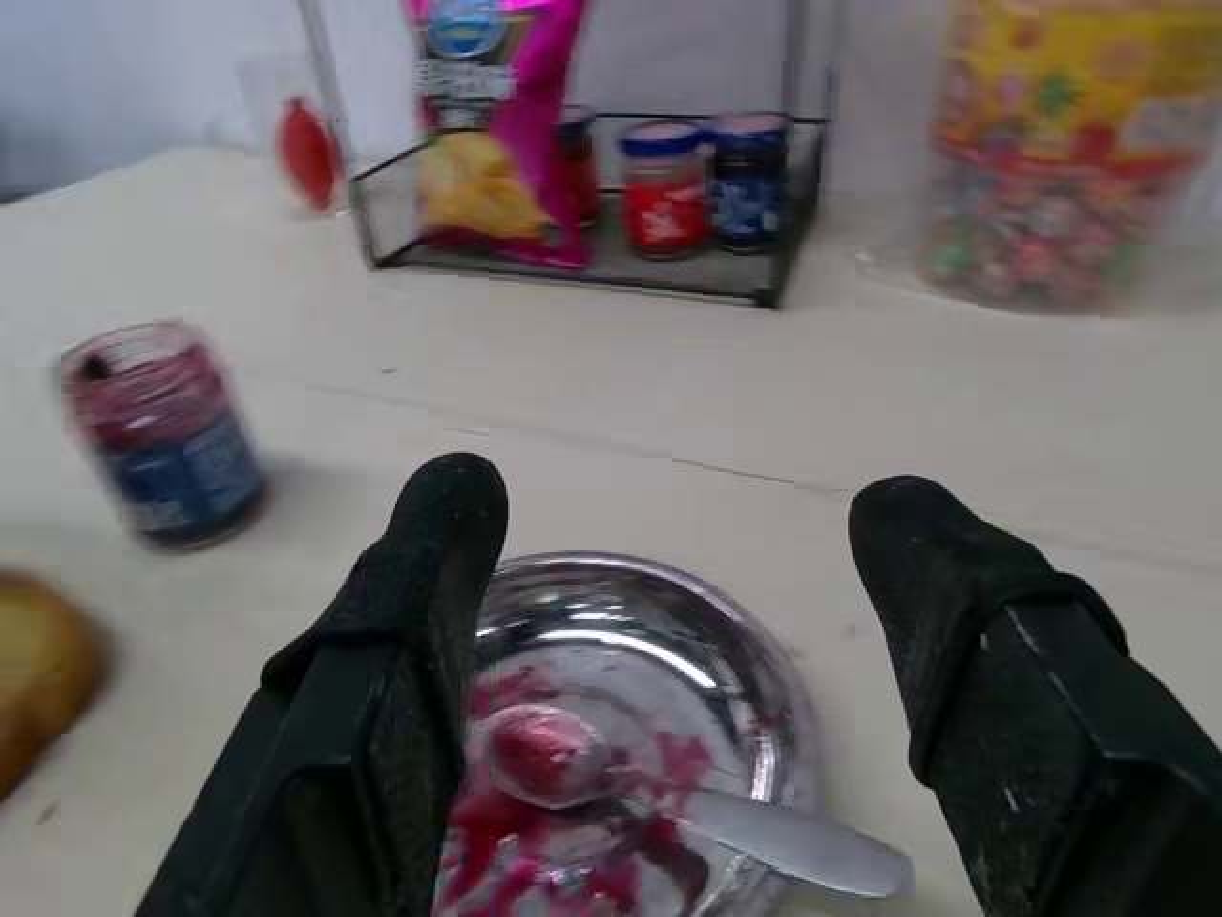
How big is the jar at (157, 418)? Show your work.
Real span ≈ 9.0 cm
Edges: (115, 334), (217, 537)
Apparent span = √((217 - 115)² + (537 - 334)²) = 227 px
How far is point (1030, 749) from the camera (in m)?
0.064
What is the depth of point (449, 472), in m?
0.098
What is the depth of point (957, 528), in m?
0.084
